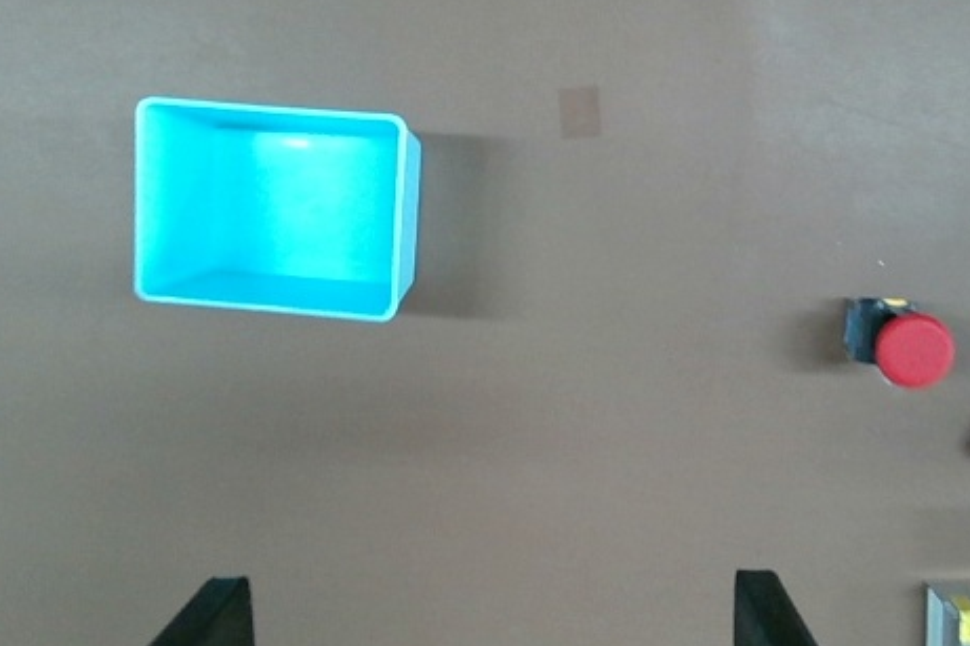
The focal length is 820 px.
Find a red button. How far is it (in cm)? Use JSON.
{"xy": [914, 348], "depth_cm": 41.1}
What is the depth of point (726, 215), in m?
0.482
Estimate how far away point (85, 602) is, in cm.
53.6
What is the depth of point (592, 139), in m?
0.481
